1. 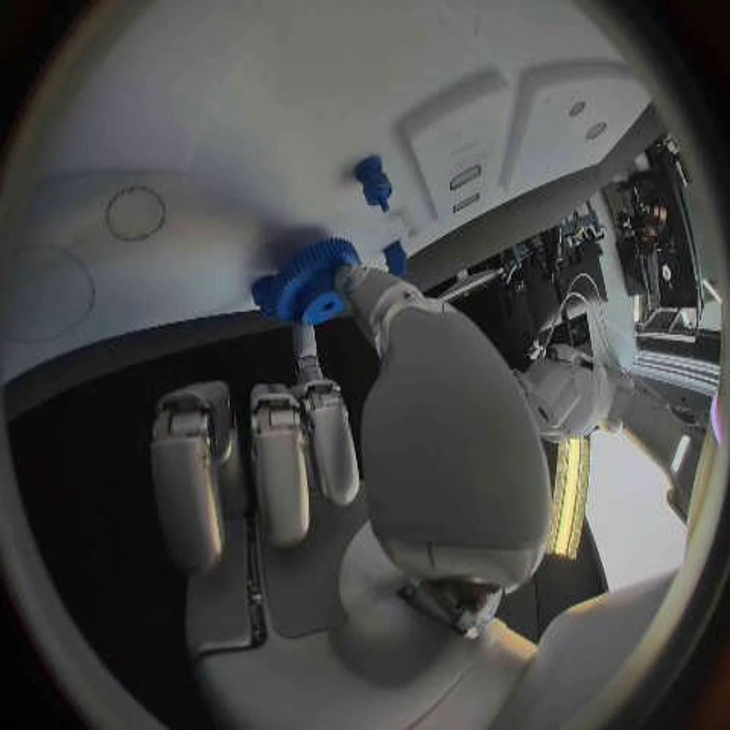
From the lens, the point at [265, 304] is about 0.14 m away.
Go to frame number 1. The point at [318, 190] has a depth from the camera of 0.09 m.
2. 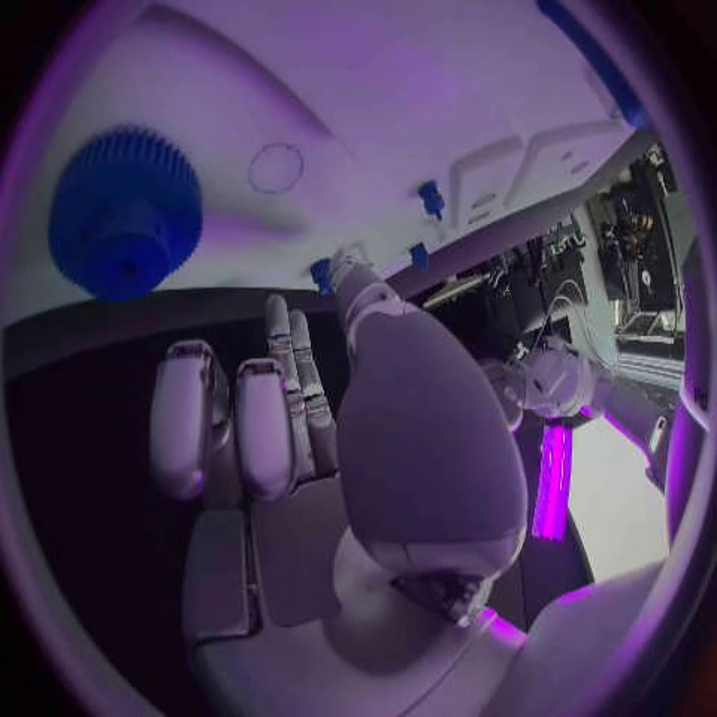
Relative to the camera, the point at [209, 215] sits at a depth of 0.07 m.
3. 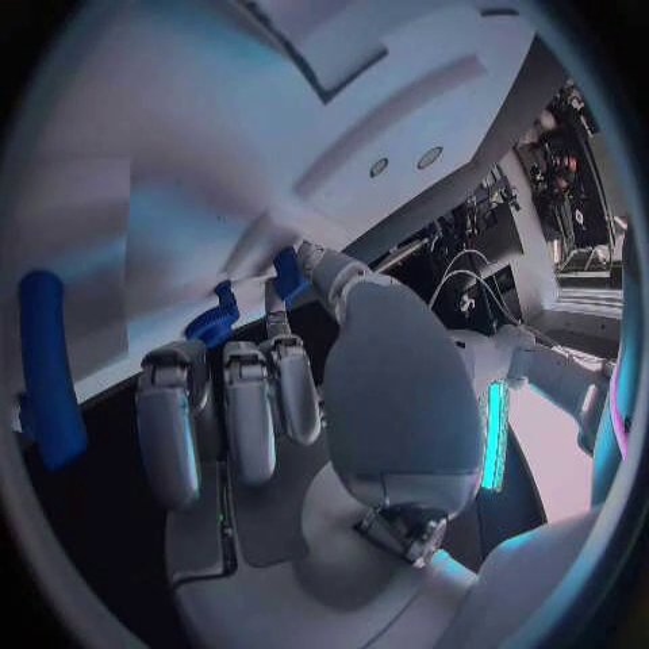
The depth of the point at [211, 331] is 0.17 m.
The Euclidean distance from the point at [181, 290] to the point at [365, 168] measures 0.13 m.
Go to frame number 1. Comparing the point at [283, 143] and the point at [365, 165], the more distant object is the point at [365, 165].
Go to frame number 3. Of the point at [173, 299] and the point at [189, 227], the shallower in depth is the point at [189, 227].
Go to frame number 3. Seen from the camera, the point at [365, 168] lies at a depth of 0.09 m.
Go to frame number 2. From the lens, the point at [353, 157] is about 0.08 m away.
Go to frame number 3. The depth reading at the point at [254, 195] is 0.07 m.
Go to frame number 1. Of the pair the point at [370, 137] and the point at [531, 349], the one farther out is the point at [531, 349].
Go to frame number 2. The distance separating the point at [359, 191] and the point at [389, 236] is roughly 0.08 m.
